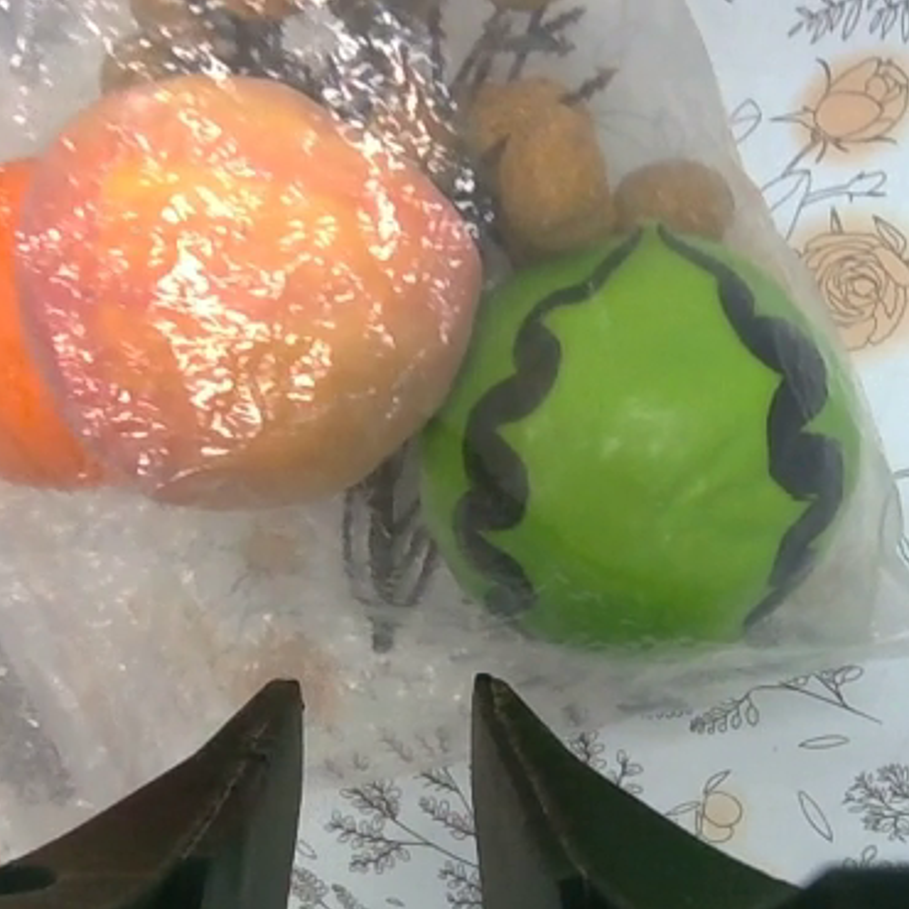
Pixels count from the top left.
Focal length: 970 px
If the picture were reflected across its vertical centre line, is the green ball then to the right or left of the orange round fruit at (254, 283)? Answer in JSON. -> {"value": "left"}
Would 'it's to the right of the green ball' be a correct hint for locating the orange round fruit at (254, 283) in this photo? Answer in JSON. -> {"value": "no"}
